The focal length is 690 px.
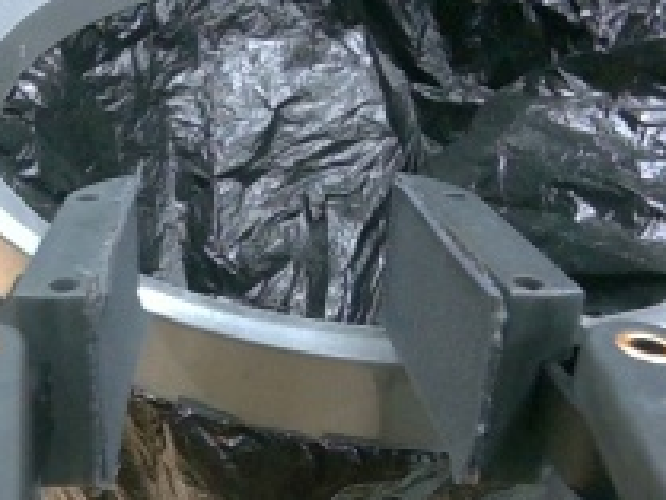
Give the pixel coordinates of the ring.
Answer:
(17,36)

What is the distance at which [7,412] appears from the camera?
5.7 cm

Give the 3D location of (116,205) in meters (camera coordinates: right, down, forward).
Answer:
(-0.031, -0.006, 0.095)

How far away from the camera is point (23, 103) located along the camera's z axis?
8.37 inches

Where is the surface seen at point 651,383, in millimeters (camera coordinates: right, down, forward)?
(30, 13, 74)

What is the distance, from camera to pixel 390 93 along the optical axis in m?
0.295

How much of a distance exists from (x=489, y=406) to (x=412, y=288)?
2.2cm

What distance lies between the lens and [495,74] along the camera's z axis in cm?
28.5

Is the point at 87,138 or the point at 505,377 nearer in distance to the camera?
the point at 505,377

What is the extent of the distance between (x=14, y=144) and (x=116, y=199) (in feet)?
0.402

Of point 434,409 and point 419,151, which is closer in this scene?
point 434,409

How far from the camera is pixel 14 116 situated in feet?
0.676

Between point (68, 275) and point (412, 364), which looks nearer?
point (68, 275)

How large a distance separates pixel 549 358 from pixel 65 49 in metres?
0.218

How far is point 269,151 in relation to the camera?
11.13 inches

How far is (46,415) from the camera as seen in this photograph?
7.1 cm

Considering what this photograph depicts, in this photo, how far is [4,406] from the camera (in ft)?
0.189
